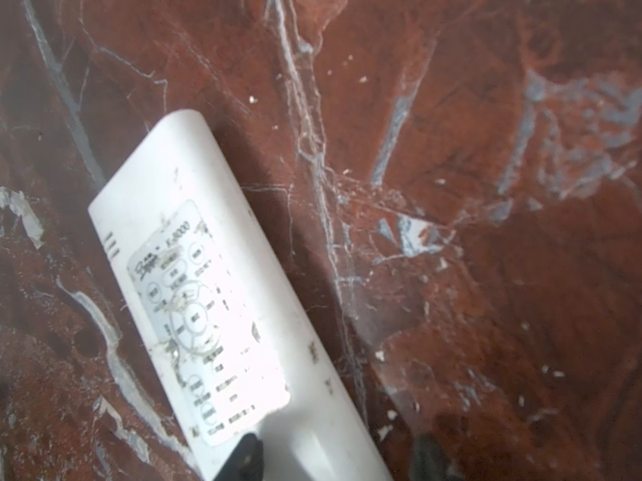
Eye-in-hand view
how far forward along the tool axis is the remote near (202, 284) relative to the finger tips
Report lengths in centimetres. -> 2.2 cm ahead.
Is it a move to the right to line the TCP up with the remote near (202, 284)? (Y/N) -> N
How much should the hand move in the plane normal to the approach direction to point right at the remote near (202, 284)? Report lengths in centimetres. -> Move 3.5 cm left and 3.5 cm up.
